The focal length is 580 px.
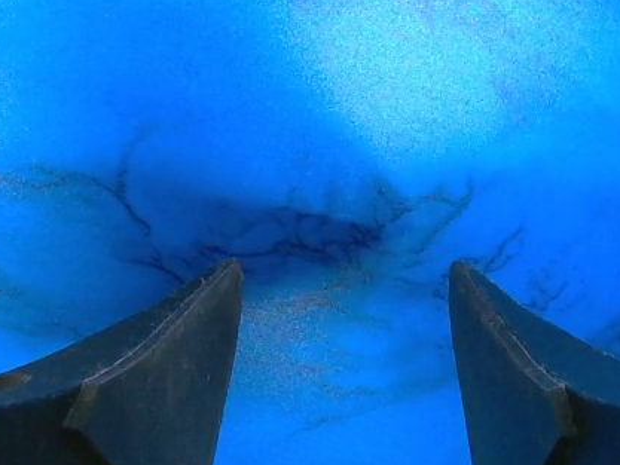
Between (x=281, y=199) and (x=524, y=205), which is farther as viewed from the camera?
(x=524, y=205)

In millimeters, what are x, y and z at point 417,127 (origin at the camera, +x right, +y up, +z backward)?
(29, 29, -155)

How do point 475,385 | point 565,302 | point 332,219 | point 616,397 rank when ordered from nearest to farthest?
point 616,397 → point 475,385 → point 332,219 → point 565,302

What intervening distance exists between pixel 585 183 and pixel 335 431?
0.113 metres

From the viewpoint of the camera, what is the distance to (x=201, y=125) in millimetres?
140

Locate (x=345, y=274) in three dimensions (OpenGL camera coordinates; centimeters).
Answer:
(1.0, -1.2, -16.7)

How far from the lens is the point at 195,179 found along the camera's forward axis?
14.4cm

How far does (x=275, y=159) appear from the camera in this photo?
148 mm

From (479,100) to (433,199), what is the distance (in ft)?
0.101

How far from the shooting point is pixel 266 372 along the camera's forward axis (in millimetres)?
172

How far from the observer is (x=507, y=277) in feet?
0.606

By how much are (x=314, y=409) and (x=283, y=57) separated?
0.347 ft

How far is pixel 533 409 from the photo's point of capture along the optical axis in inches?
2.89

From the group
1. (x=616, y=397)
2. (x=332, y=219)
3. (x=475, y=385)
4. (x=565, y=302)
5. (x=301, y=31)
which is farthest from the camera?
(x=565, y=302)

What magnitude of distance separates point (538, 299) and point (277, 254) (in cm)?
9.4

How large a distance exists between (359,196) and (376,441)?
8.8cm

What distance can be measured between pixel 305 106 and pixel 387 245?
4.8 cm

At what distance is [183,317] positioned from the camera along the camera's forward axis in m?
0.108

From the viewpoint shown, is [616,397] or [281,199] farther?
[281,199]

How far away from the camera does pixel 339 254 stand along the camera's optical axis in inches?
6.46

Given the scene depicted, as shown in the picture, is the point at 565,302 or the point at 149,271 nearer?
the point at 149,271

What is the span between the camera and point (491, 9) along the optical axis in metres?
0.148

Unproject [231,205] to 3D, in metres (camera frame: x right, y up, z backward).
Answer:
(-0.020, 0.007, -0.150)
